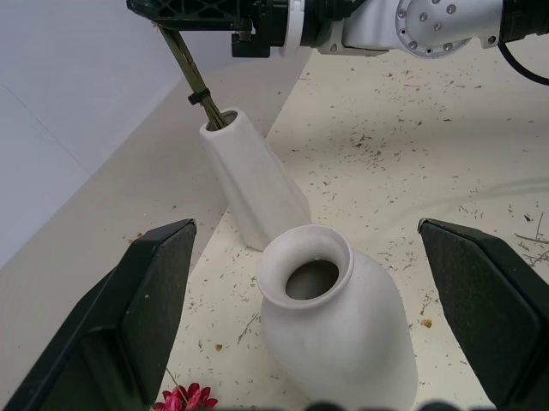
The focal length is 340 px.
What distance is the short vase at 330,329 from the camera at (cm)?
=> 15.2
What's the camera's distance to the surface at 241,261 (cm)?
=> 35.2
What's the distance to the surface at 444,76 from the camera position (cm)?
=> 45.9
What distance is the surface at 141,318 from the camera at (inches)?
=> 2.6
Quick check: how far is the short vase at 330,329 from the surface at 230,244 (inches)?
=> 9.3
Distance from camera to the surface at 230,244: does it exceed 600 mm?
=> No
